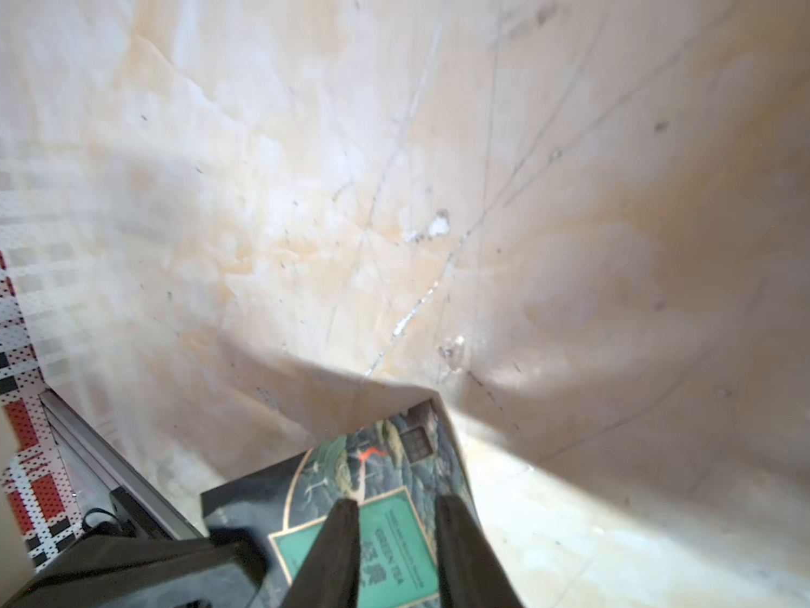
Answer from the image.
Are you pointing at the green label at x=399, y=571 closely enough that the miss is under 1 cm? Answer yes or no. no
